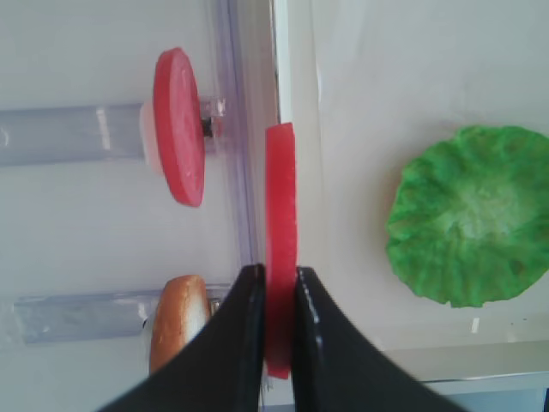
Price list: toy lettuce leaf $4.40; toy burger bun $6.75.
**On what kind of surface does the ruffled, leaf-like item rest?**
A white, tray-like surface

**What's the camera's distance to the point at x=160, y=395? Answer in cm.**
6.1 cm

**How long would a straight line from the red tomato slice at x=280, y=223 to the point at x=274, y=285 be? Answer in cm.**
1.5 cm

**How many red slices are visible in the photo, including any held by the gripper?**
Two

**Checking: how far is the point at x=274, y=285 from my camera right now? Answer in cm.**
10.1 cm

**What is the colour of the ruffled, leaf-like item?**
Green

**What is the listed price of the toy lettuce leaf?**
The listed price of the toy lettuce leaf is $4.40.

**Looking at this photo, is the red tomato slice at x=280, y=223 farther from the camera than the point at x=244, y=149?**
no

